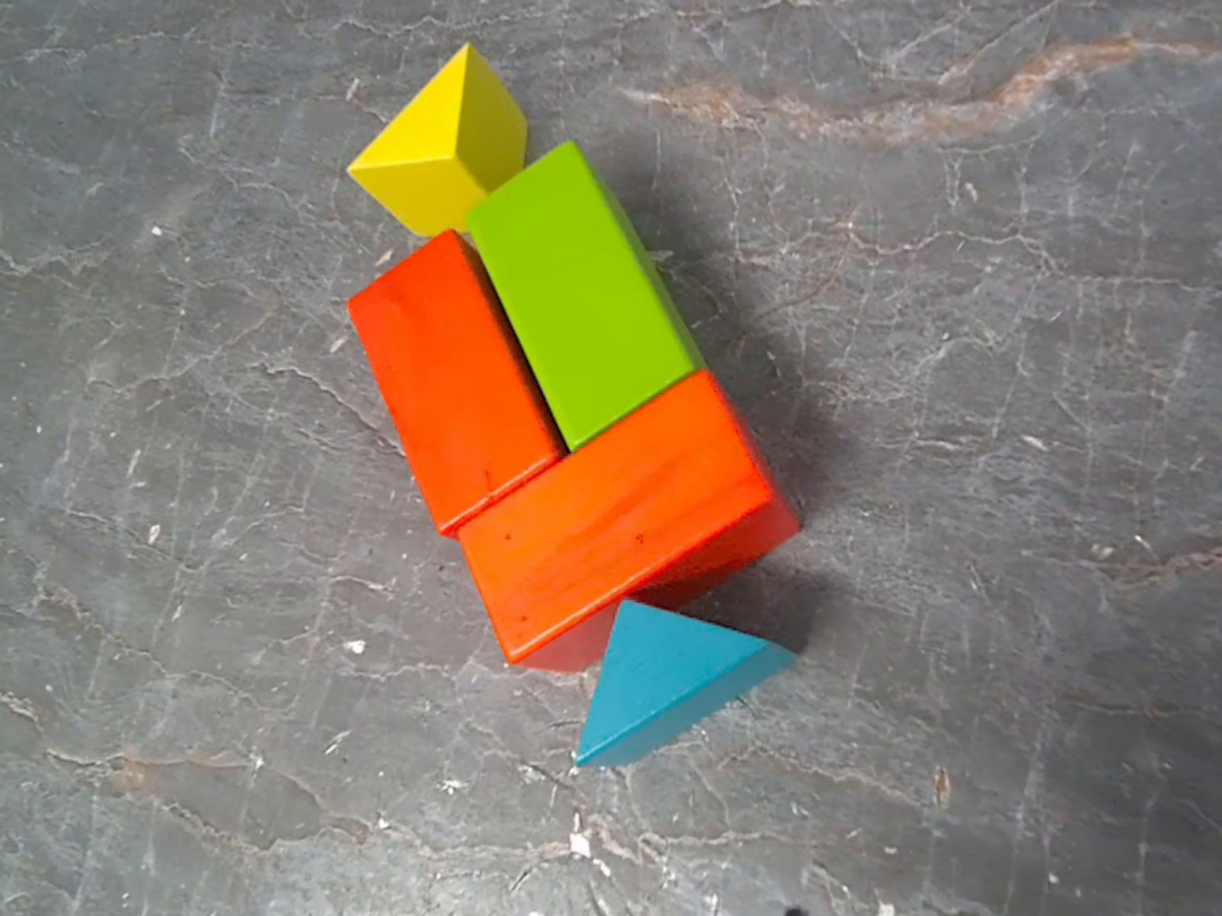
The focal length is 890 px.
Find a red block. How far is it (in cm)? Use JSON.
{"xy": [431, 323], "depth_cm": 19.2}
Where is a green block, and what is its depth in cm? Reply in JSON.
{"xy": [580, 290], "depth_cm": 18.5}
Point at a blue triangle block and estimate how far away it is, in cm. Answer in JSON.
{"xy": [676, 663], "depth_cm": 16.1}
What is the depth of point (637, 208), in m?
0.221
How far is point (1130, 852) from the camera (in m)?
0.164
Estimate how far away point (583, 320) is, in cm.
18.3
